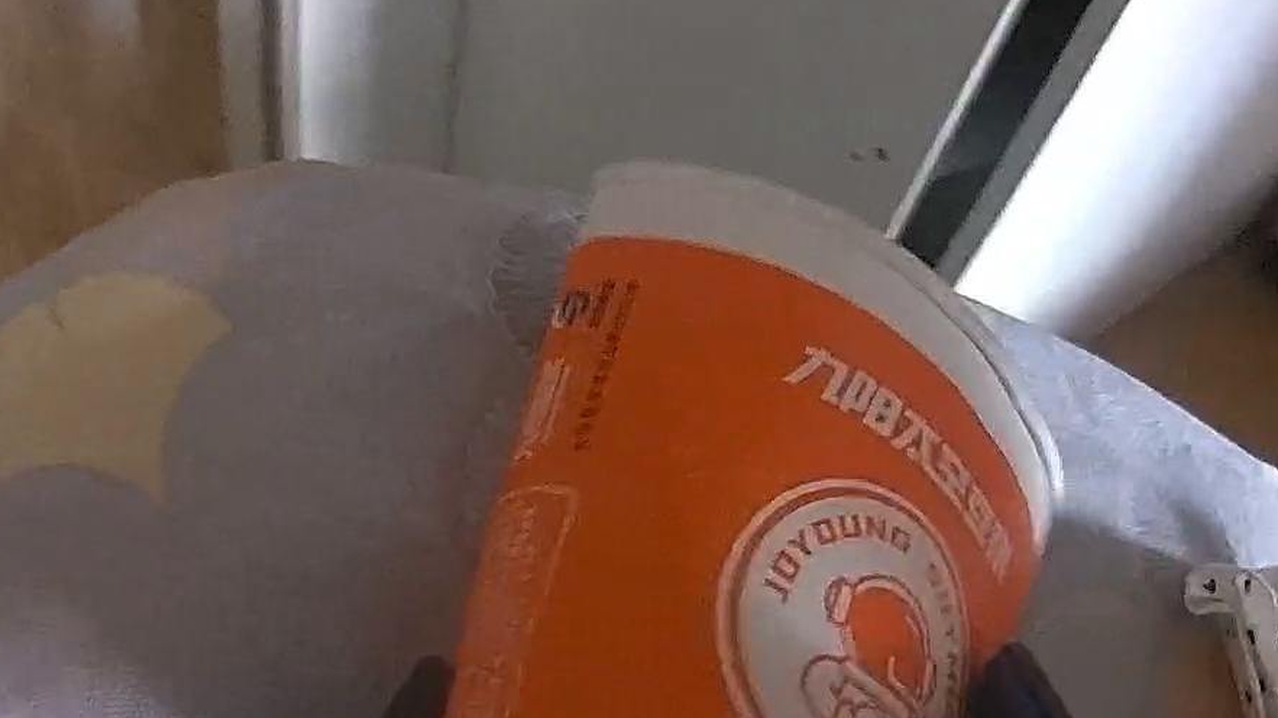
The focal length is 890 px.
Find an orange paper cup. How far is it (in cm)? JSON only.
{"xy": [728, 642], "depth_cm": 9.0}
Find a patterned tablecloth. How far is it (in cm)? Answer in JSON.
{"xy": [3, 642], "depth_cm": 9.8}
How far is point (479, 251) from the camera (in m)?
0.162
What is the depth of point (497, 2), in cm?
81.5
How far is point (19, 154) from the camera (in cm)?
112.5
